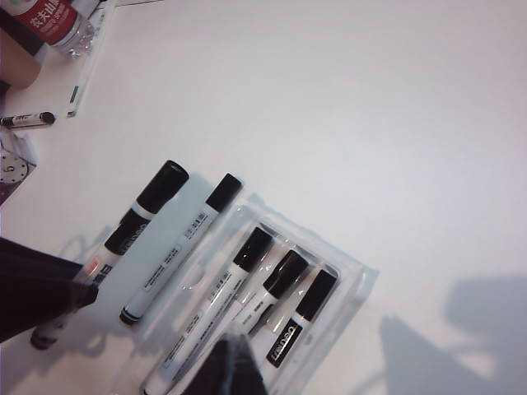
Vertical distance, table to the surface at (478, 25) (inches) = 0
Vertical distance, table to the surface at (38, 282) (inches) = 4
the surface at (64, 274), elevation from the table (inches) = 4
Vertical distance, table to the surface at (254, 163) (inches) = 0
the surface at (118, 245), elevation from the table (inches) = 4
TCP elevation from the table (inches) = 6
